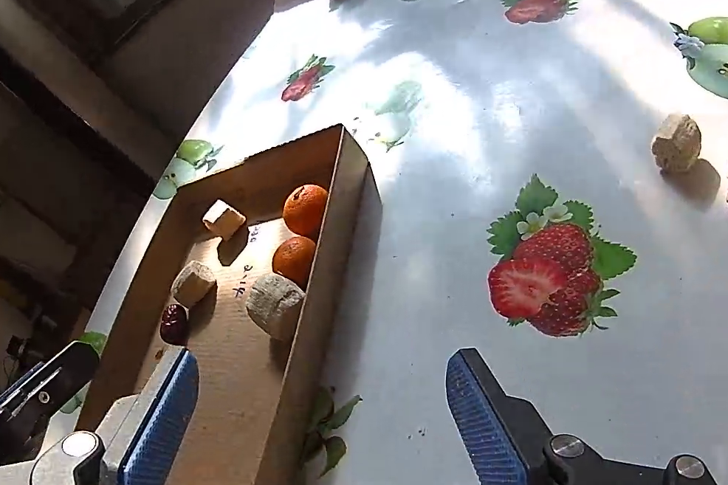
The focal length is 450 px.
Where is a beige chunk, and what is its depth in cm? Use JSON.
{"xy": [275, 299], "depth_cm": 25.5}
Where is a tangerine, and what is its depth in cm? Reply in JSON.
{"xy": [304, 209], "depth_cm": 29.8}
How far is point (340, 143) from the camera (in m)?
0.297
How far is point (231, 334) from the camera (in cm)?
30.6
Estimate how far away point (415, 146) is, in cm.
30.8
